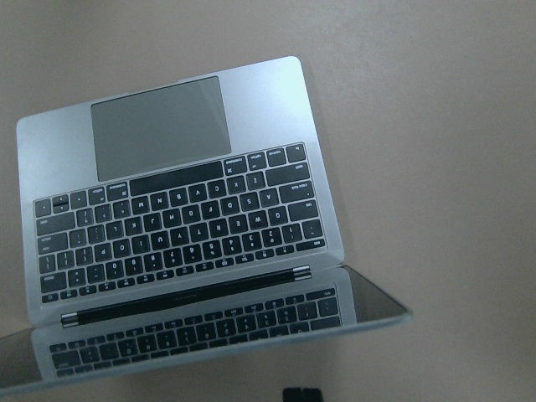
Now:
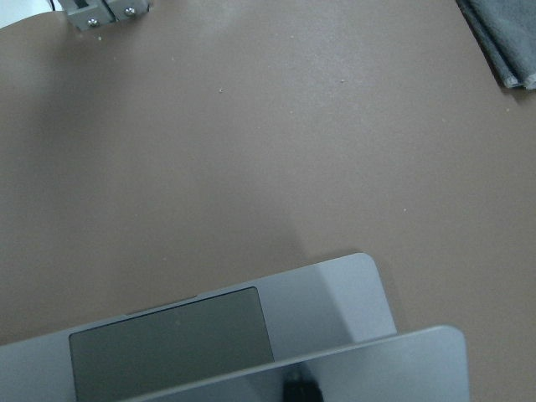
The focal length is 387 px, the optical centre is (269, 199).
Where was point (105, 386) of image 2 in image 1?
[113, 135]
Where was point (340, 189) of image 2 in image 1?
[283, 18]
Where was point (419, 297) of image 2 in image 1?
[330, 88]
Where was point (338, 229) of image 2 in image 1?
[279, 44]
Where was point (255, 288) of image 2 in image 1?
[216, 77]
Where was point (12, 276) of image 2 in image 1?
[52, 73]
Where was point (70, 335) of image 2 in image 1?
[92, 105]
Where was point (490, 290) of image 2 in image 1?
[381, 83]
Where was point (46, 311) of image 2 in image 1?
[75, 95]
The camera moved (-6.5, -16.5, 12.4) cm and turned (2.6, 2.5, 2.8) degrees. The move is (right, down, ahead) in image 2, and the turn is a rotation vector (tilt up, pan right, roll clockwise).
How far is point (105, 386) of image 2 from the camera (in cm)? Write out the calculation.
Same point in image 1: (113, 135)
Lens distortion: small
With the camera's turn undone = (113, 135) rotated by (-2.6, -2.5, -2.8) degrees = (91, 160)
Disparity in y = 160 - 386 = -226 px
Pixels from centre = 160 - 199 = -39 px
Depth = (focal length * move down - pixels from centre * move ahead) / disparity = (387 * (-16.5) - (-39) * 12.4) / (-226) = (-6385.5 - (-483.6)) / (-226) = -5901.9 / (-226) = 26.1 cm
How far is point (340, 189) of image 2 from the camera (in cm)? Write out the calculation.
Same point in image 1: (283, 18)
Lens distortion: small
With the camera's turn undone = (283, 18) rotated by (-2.6, -2.5, -2.8) degrees = (258, 39)
Disparity in y = 39 - 189 = -150 px
Pixels from centre = 39 - 199 = -160 px
Depth = (focal length * move down - pixels from centre * move ahead) / disparity = (387 * (-16.5) - (-160) * 12.4) / (-150) = (-6385.5 - (-1984)) / (-150) = -4401.5 / (-150) = 29.3 cm
